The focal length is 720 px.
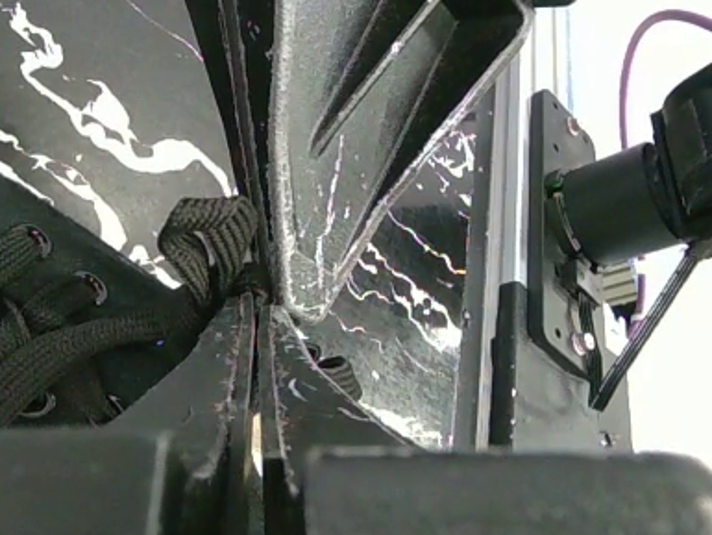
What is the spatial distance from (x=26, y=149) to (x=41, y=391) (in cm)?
9.9

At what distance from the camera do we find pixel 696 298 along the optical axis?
0.637 meters

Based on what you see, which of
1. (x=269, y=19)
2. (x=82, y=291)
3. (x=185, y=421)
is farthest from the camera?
(x=82, y=291)

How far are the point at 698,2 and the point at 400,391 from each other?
2.041 ft

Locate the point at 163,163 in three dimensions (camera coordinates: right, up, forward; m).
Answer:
(-0.069, 0.037, 0.251)

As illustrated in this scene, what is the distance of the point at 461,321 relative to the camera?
0.365 m

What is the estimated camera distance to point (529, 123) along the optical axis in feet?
1.624

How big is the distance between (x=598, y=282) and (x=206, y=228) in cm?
35.8

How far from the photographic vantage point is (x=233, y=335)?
115mm

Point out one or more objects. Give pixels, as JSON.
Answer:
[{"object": "black lace", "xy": [209, 243]}]

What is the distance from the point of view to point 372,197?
0.508 ft

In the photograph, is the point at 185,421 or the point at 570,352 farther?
the point at 570,352

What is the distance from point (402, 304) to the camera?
0.333 metres

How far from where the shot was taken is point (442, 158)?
40.0 centimetres

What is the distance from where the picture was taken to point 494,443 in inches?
14.39

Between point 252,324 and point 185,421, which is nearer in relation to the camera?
point 185,421

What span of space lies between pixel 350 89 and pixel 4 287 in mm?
81

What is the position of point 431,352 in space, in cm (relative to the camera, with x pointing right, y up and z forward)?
(3.4, -3.9, 33.9)
